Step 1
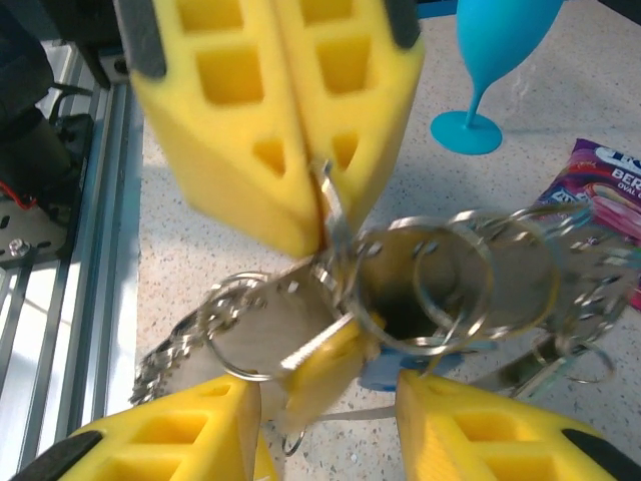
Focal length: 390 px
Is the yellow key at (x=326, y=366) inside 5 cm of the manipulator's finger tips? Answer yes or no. Yes
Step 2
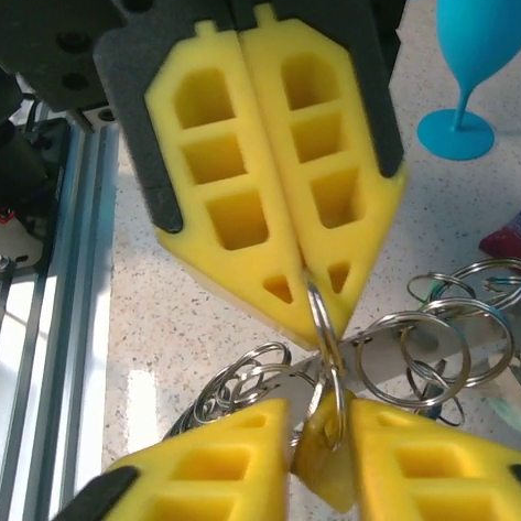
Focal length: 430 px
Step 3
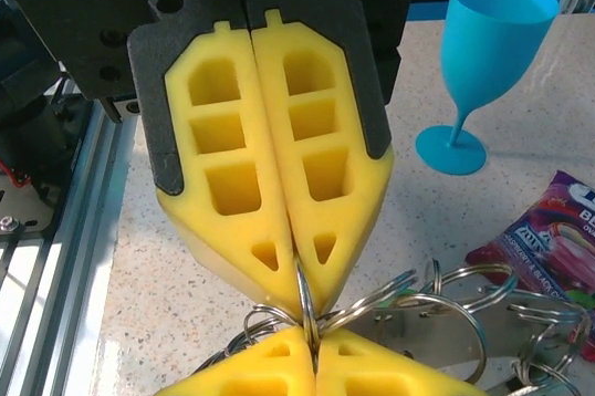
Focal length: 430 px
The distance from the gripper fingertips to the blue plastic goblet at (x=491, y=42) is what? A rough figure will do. 31 cm
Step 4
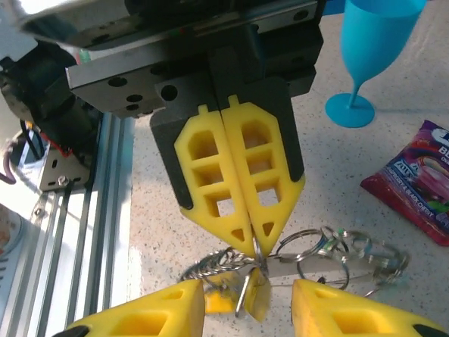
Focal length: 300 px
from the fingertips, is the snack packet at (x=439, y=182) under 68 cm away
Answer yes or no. Yes
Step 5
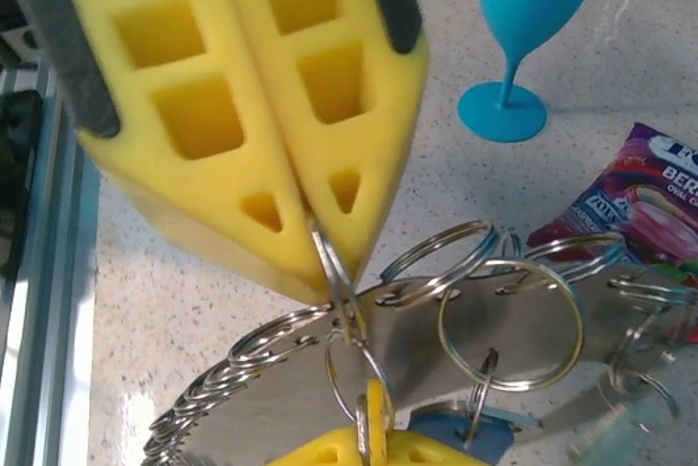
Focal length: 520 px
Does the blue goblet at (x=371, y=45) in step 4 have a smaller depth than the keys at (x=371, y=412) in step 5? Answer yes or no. No
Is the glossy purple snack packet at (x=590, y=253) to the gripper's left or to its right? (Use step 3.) Right
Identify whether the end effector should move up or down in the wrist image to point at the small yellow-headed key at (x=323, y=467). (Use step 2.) Down
